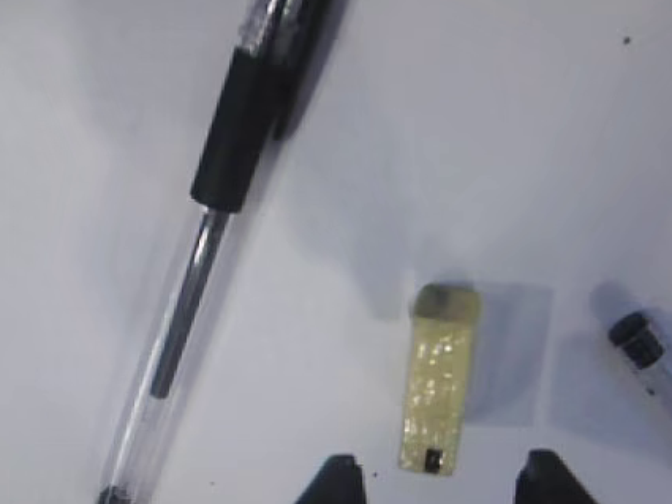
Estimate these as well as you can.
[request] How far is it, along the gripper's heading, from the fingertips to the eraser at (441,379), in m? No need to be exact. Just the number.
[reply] 0.03
